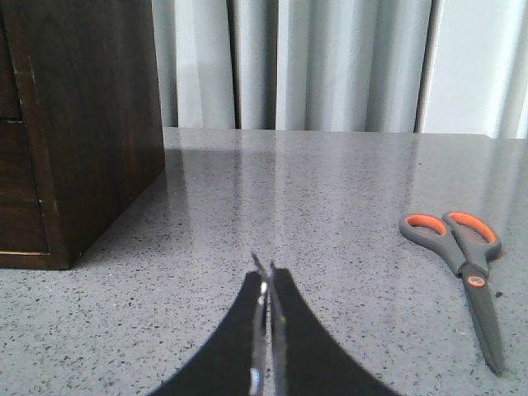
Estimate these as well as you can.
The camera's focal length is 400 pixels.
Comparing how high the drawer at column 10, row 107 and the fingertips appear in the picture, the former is higher.
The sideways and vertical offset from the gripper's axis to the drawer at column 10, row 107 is 0.163 m to the left and 0.028 m up.
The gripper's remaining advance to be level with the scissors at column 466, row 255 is 0.178 m.
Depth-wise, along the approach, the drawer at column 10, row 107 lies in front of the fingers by 0.166 m.
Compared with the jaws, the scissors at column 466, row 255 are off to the right.
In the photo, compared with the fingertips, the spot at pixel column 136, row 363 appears lower.
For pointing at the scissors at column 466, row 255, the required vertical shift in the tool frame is down.
